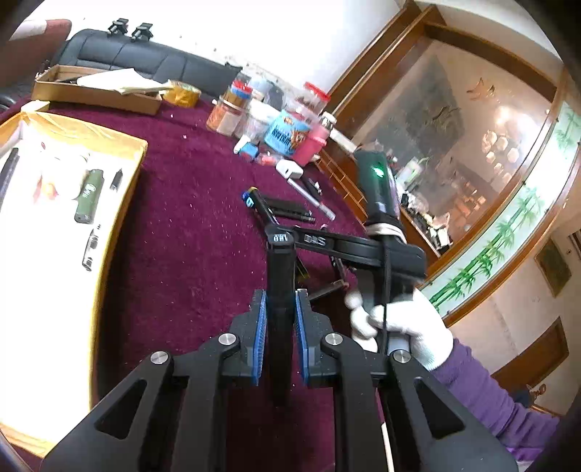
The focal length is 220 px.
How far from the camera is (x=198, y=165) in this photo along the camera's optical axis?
1.120 ft

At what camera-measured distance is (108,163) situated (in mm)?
206

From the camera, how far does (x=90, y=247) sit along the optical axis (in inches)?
5.45

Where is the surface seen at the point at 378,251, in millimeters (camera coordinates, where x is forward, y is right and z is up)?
(156, 74, -10)

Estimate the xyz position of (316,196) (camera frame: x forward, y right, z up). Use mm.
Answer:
(535, 91, 103)

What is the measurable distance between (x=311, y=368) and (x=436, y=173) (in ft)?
4.443

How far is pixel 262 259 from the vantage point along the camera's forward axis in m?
0.278

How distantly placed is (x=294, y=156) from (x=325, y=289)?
0.453 meters

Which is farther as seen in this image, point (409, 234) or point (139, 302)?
point (409, 234)

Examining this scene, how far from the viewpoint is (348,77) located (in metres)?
1.395

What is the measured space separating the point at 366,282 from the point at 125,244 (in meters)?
0.227

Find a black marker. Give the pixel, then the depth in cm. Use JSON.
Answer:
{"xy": [280, 269], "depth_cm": 10.4}

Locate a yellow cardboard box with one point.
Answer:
(120, 189)

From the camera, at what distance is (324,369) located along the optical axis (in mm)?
67

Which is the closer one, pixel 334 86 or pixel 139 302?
pixel 139 302

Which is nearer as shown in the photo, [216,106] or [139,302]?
[139,302]

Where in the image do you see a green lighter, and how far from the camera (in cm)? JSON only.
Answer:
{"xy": [89, 196], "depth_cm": 15.7}

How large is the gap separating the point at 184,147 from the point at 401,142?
1.381 metres

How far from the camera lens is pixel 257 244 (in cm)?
29.3

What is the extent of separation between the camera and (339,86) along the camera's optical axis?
1460 millimetres
